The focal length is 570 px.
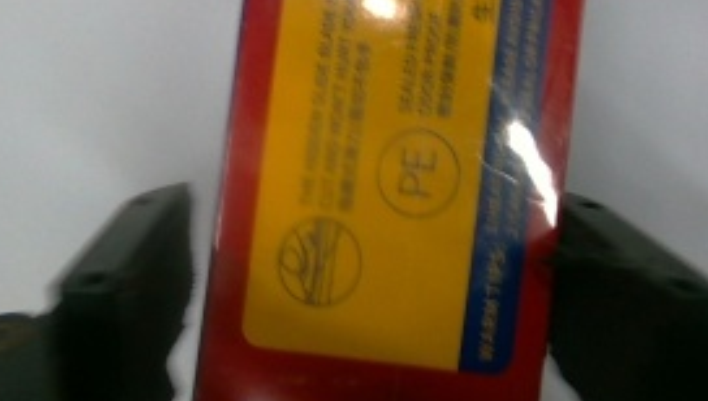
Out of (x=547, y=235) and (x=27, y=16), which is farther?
(x=27, y=16)

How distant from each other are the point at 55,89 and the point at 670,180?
0.157 meters

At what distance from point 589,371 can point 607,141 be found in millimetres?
82

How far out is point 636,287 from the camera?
0.237ft

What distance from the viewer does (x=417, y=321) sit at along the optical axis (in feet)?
0.249

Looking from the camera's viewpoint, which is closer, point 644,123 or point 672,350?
point 672,350

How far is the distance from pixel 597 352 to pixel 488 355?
0.015 metres

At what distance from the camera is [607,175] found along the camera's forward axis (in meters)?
0.147

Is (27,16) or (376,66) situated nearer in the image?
(376,66)

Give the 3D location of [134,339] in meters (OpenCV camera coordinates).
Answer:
(-0.027, 0.017, 0.068)

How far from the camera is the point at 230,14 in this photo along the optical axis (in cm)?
14.2

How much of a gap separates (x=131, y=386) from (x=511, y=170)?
0.056 metres

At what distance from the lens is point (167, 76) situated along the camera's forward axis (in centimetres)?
14.0

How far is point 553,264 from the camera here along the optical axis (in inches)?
3.13

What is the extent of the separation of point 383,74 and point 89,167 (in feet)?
0.314

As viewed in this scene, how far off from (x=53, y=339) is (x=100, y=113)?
0.297 ft

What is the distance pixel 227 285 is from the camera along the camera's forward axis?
0.076 meters

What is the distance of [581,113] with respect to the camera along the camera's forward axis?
0.482ft

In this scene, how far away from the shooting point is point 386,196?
0.075 m

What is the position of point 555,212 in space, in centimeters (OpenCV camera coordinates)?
(2.7, 0.2, 7.9)

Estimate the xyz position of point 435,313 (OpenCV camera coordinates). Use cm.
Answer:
(1.1, 1.5, 7.6)
